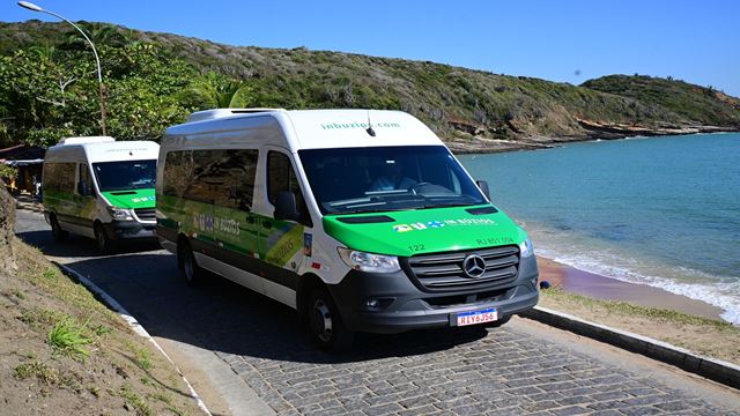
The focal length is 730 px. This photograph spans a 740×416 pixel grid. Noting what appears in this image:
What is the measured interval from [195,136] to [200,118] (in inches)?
25.3

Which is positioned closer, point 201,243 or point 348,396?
point 348,396

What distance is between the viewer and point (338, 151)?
7.98 meters

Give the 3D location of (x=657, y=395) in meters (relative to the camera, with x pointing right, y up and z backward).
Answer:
(2.40, -1.57, -6.07)

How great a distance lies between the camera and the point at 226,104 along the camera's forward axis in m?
31.9

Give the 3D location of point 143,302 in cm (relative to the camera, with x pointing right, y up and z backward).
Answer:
(-323, -135, -1038)

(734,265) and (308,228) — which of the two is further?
(734,265)

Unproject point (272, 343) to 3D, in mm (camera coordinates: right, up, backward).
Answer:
(-1076, -1496, -7996)

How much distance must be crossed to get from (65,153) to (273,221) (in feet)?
36.8

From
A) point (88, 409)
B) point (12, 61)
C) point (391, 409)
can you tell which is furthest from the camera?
point (12, 61)

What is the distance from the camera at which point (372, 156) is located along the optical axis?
805 cm

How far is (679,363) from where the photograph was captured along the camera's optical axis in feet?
22.9

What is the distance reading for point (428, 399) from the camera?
603cm

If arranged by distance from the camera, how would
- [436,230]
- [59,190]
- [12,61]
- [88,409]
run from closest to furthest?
[88,409] → [436,230] → [59,190] → [12,61]

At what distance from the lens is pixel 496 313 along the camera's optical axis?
707 cm

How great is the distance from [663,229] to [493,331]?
2121cm

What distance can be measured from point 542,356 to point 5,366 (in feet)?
15.9

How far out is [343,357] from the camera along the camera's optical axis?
24.0ft

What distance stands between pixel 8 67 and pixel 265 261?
30.8 metres

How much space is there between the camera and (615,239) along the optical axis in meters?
24.1

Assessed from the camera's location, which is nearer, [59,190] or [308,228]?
[308,228]

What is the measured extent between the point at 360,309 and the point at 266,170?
7.85ft

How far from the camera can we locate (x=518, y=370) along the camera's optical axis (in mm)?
6773
